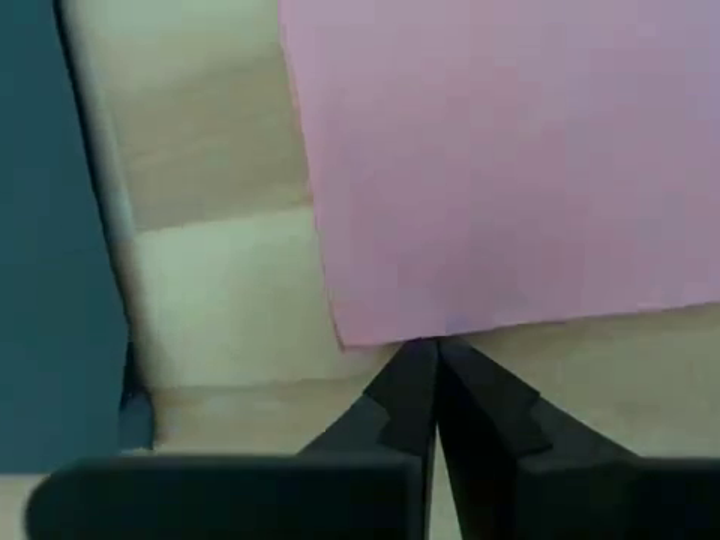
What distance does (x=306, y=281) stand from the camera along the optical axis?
10.6 cm

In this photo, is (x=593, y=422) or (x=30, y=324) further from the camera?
(x=30, y=324)

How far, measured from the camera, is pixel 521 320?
3.95 inches

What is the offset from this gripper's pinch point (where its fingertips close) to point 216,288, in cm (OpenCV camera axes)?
(-5.0, -1.5, 0.2)

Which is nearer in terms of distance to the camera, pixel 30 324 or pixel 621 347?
pixel 621 347

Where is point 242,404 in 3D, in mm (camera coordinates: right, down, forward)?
(-26, 30, 111)

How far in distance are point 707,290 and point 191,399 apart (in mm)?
113

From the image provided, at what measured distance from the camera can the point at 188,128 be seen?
0.107 meters

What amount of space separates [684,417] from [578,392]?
0.022 metres

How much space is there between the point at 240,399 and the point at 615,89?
0.103m

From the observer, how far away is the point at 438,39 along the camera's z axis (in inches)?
3.86

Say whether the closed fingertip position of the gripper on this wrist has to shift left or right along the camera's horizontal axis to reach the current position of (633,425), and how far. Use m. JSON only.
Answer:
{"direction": "right", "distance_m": 0.037}

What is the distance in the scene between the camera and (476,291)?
102 millimetres

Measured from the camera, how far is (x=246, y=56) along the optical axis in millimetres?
103

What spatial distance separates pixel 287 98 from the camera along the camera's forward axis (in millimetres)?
102

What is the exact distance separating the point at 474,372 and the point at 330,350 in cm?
3.8

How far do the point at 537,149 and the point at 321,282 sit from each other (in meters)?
0.053

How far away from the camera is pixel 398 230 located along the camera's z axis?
0.103m

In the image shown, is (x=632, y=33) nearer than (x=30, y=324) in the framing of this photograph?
Yes

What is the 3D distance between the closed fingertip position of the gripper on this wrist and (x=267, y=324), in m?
0.040

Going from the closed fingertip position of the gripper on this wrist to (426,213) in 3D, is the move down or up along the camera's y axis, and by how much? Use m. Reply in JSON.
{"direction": "up", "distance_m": 0.031}

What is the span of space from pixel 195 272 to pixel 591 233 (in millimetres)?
85

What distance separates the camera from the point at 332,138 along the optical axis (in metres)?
0.103

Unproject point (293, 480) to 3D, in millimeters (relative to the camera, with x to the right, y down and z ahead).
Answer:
(-4, 14, 33)

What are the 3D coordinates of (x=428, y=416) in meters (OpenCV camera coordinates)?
(0.009, 0.020, 0.064)
